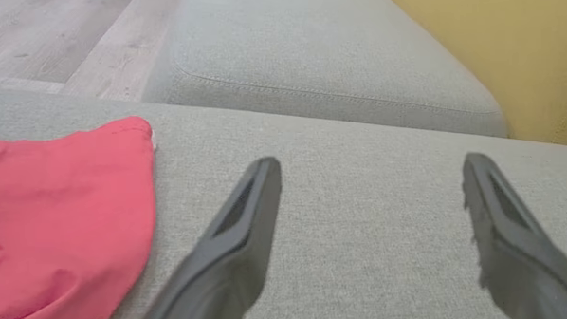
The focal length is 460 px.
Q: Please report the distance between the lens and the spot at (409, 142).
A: 0.470 metres
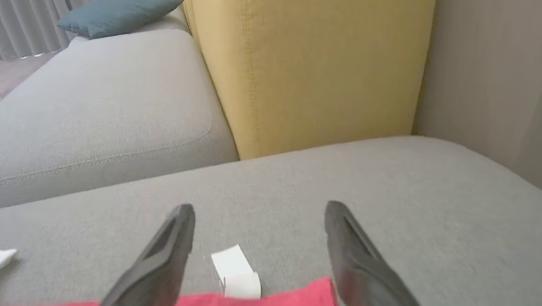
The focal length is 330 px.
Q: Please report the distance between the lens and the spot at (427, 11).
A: 0.490 metres
